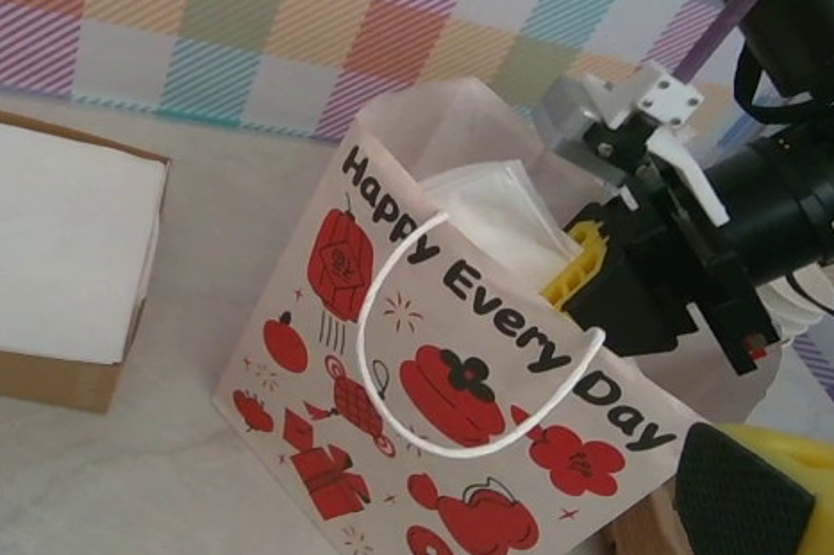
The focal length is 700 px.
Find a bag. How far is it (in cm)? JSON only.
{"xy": [383, 482], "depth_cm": 39.9}
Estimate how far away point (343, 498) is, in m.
0.432
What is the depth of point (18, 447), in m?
0.428
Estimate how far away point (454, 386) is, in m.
0.331
